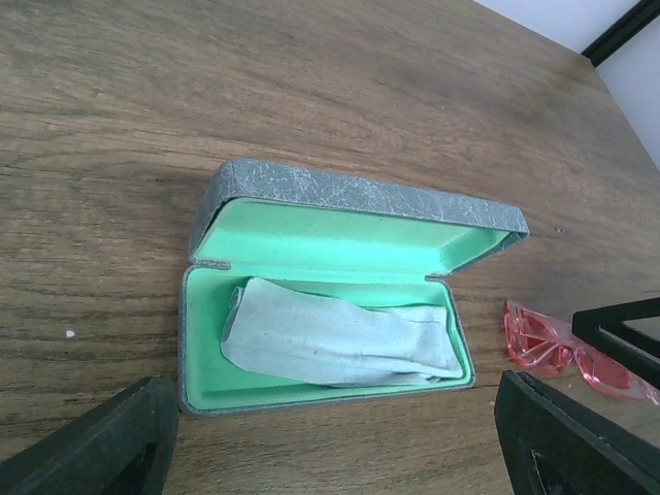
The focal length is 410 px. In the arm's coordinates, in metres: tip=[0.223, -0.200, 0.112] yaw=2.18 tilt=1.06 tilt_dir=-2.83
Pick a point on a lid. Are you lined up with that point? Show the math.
Lid: at (271, 217)
Where the gripper would land if lowered straight down: (225, 444)
Error right in the image ≈ -0.003 m
Error up in the image ≈ 0.089 m
Image right, in the arm's axes = (cos(yaw), sin(yaw)) = (cos(2.18), sin(2.18)) = (-0.572, 0.820)
Image up, in the arm's axes = (-sin(yaw), cos(yaw)) = (-0.820, -0.572)
Move = error right × image right + error up × image up = -0.003 × (-0.572, 0.820) + 0.089 × (-0.820, -0.572) = (-0.071, -0.053) m
New position = tip + move = (0.223, -0.200) + (-0.071, -0.053) = (0.152, -0.253) m
Length of the move = √((-0.071)² + (-0.053)²) = 0.089 m
Lined up (within 0.02 m)? 0.089 ≥ 0.02, so no
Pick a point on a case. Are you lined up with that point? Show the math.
Case: at (369, 242)
Where the gripper would land if lowered straight down: (225, 444)
Error right in the image ≈ 0.059 m
Error up in the image ≈ 0.102 m
Image right, in the arm's axes = (cos(yaw), sin(yaw)) = (cos(2.18), sin(2.18)) = (-0.572, 0.820)
Image up, in the arm's axes = (-sin(yaw), cos(yaw)) = (-0.820, -0.572)
Move = error right × image right + error up × image up = 0.059 × (-0.572, 0.820) + 0.102 × (-0.820, -0.572) = (-0.117, -0.010) m
New position = tip + move = (0.223, -0.200) + (-0.117, -0.010) = (0.106, -0.210) m
Length of the move = √((-0.117)² + (-0.010)²) = 0.117 m
Lined up (within 0.02 m)? 0.117 ≥ 0.02, so no
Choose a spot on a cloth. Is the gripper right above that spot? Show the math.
Cloth: at (283, 332)
Where the gripper would land if lowered straight down: (225, 444)
Error right in the image ≈ 0.019 m
Error up in the image ≈ 0.050 m
Image right, in the arm's axes = (cos(yaw), sin(yaw)) = (cos(2.18), sin(2.18)) = (-0.572, 0.820)
Image up, in the arm's axes = (-sin(yaw), cos(yaw)) = (-0.820, -0.572)
Move = error right × image right + error up × image up = 0.019 × (-0.572, 0.820) + 0.050 × (-0.820, -0.572) = (-0.052, -0.013) m
New position = tip + move = (0.223, -0.200) + (-0.052, -0.013) = (0.171, -0.213) m
Length of the move = √((-0.052)² + (-0.013)²) = 0.054 m
Lined up (within 0.02 m)? 0.054 ≥ 0.02, so no
